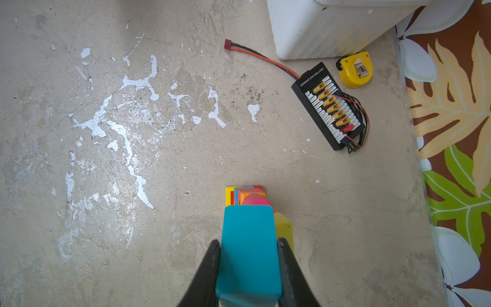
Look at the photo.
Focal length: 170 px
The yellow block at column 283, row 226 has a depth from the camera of 5.6 inches.
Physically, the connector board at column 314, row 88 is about 5.3 inches in length.
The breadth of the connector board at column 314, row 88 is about 2.6 inches.
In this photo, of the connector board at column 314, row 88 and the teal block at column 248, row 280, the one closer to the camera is the teal block.
